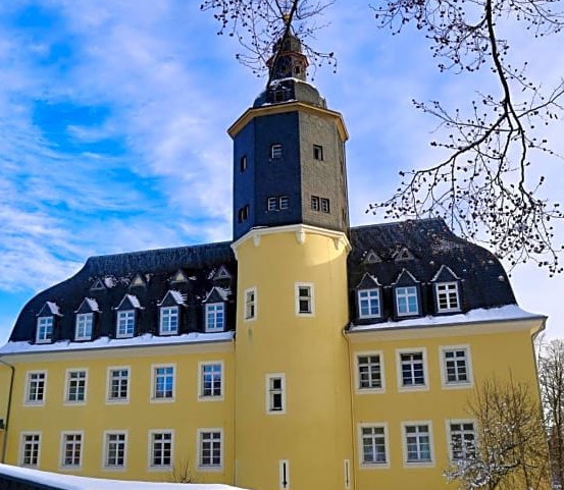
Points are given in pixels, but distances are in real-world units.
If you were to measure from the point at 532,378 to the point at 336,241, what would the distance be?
8.41 m

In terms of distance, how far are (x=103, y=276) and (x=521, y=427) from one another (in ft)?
63.9

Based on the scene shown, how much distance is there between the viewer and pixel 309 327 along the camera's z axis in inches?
1008

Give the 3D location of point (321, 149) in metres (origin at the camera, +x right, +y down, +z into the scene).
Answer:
(1.55, -3.75, 28.02)

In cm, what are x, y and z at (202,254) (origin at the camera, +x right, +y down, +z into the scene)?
(-360, 41, 3231)

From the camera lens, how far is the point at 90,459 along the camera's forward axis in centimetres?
2802

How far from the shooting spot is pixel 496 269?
26.9m

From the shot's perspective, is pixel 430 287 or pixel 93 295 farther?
pixel 93 295

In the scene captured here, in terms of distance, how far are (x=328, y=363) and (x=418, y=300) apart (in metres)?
4.17

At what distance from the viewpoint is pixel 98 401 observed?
28744 mm

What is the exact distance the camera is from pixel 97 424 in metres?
28.4

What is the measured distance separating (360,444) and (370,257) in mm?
7342

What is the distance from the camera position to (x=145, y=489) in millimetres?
11803

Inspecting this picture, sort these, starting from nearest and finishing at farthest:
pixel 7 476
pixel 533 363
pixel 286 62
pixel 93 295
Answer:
pixel 286 62 < pixel 7 476 < pixel 533 363 < pixel 93 295

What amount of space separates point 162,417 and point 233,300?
5.34 m

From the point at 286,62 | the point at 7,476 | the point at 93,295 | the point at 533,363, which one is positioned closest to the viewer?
the point at 286,62

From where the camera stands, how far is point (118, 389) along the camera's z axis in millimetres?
28782

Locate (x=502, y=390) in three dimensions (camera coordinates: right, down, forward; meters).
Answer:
(7.33, 4.86, 24.12)

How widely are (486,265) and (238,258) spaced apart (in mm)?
9452

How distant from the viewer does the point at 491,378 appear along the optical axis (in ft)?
80.8

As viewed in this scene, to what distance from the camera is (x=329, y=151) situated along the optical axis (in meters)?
28.3

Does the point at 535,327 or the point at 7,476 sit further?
the point at 535,327
